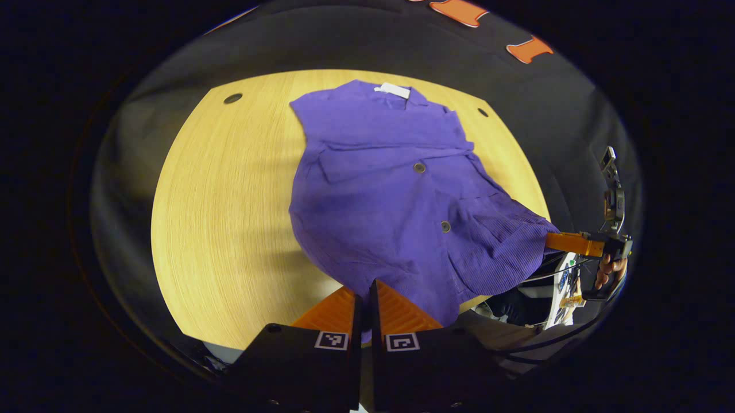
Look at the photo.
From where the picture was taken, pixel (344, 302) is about 11 cm away.
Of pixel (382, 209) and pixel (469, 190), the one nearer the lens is pixel (382, 209).
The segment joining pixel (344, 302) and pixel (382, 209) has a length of 21 cm.
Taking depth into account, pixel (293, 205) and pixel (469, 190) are 35 cm apart.
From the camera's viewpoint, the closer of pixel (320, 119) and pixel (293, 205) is pixel (293, 205).
